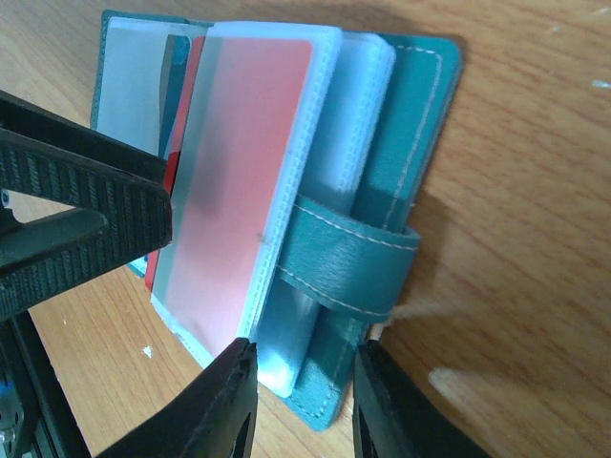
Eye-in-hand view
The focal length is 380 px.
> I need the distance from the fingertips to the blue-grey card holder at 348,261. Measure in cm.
3.0 cm
